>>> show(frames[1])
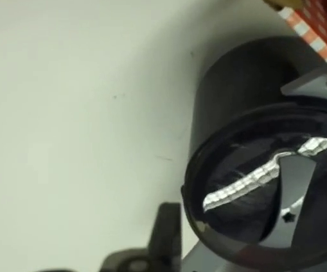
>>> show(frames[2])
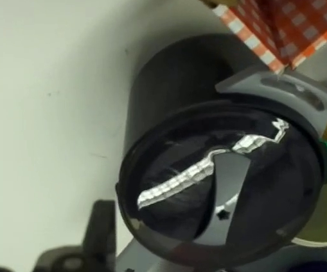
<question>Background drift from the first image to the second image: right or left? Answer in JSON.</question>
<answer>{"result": "left"}</answer>
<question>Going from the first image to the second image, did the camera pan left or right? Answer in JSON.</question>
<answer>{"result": "right"}</answer>
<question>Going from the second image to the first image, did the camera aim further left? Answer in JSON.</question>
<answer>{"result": "yes"}</answer>
